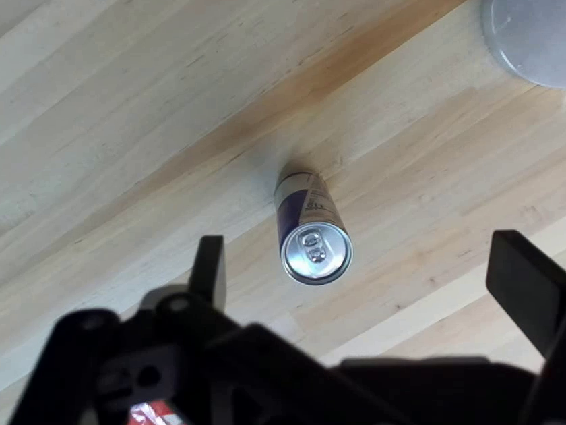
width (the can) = 47 mm
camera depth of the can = 348 mm
